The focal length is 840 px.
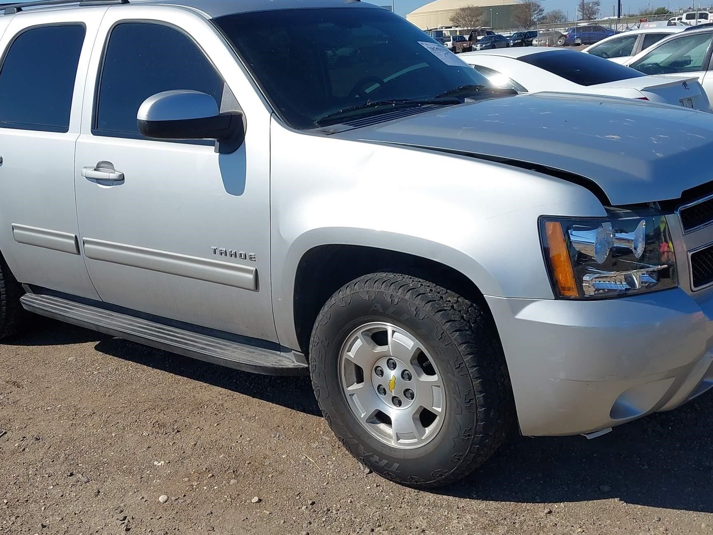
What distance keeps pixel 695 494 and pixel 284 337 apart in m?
1.72

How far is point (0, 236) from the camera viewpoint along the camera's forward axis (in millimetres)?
4702

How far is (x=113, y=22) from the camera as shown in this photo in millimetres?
4149

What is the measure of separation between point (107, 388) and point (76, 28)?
6.28 feet

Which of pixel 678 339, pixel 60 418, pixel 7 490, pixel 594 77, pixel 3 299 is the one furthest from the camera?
pixel 594 77

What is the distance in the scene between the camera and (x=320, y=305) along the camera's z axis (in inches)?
144

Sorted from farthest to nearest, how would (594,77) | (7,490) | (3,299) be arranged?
1. (594,77)
2. (3,299)
3. (7,490)

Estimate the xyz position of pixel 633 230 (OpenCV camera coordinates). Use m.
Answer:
(0.93, -0.13, 2.87)

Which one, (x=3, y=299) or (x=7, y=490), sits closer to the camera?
(x=7, y=490)

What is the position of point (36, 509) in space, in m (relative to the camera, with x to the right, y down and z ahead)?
(-1.29, 0.97, 3.36)

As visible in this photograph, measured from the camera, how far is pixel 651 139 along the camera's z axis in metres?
3.23

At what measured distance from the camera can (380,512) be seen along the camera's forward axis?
10.7 ft

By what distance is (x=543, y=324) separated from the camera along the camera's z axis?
2.86 meters

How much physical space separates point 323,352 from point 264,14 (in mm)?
1726

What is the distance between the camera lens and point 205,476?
3.56 meters

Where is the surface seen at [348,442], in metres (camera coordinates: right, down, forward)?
(-0.04, 0.71, 3.47)

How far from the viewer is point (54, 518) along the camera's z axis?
3295 millimetres

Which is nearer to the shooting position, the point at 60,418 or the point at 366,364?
the point at 366,364

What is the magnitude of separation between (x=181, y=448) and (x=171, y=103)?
155 centimetres

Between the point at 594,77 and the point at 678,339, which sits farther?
the point at 594,77

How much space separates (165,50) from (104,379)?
1.84 meters

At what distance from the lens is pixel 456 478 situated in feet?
10.7

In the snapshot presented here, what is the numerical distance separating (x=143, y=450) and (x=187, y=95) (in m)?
1.61
